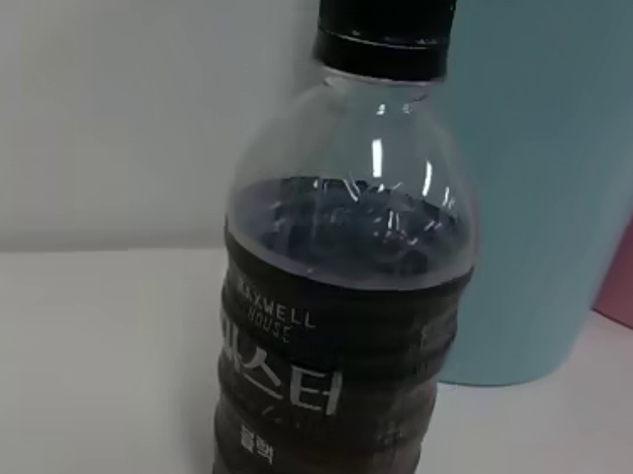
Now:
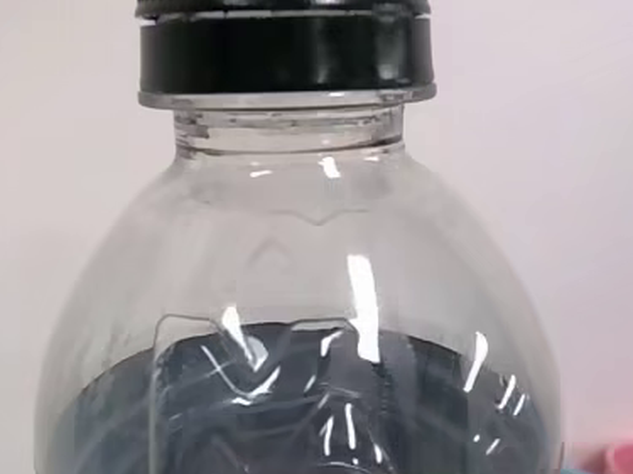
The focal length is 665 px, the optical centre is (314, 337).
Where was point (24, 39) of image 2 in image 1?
out of view
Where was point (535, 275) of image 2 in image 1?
out of view
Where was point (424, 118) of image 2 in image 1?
out of view
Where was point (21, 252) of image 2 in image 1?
out of view
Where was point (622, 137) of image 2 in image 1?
out of view
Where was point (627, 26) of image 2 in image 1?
out of view
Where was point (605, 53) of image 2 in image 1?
out of view
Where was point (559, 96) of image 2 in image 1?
out of view
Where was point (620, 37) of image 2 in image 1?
out of view
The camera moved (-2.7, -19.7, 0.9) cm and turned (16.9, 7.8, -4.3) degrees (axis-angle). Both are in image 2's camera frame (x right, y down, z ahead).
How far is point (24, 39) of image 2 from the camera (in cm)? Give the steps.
Match in image 1: out of view, so can't triangulate
Depth by eye ≈ 26.3 cm
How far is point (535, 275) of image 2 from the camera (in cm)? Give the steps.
Match in image 1: out of view, so can't triangulate
Depth by eye ≈ 37.9 cm
